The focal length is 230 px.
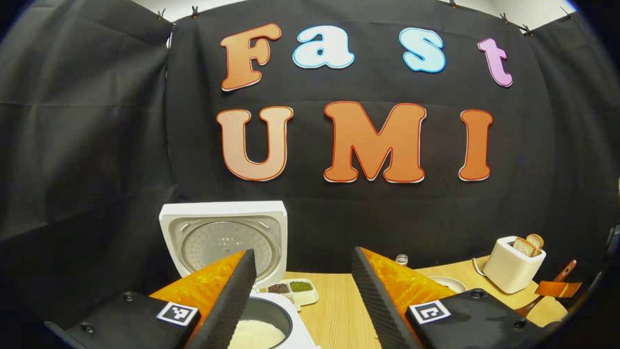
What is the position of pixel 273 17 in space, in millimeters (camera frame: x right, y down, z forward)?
(-150, -764, 733)

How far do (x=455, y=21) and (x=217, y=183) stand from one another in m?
1.364

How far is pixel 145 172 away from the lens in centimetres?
75.3

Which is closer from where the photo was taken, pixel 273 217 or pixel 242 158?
pixel 273 217

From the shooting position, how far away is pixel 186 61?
0.811 metres

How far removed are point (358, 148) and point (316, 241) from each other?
42.8 cm

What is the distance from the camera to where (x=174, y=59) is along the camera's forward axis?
816 millimetres

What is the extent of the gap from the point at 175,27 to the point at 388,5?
1077 mm

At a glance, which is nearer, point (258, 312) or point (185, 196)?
point (258, 312)

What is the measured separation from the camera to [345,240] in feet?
2.666

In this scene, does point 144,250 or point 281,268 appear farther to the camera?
point 144,250

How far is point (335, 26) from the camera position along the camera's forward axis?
2.287ft

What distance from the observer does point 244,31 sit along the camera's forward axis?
76.0cm

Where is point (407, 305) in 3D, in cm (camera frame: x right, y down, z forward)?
(4.4, 6.8, 7.8)

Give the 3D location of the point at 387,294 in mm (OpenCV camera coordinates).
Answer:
(39, 67, 91)

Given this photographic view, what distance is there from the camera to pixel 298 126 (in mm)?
774

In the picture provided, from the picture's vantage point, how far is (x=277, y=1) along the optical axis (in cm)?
71.4

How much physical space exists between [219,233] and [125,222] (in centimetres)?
58.4

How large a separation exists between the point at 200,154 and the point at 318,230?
2.003 ft

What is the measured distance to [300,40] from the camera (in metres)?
0.730

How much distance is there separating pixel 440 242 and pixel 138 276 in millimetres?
1229
